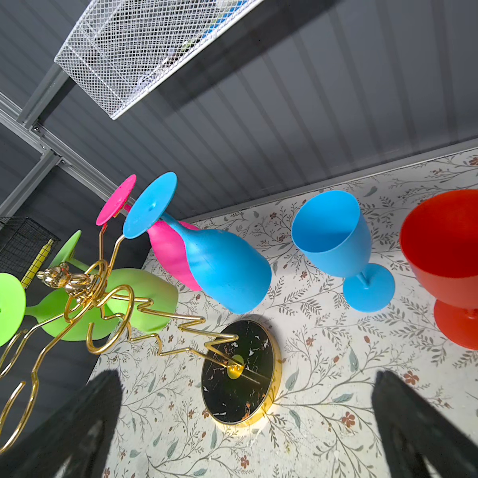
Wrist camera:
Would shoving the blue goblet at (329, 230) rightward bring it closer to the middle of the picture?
no
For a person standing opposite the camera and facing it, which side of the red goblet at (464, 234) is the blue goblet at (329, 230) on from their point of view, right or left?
right
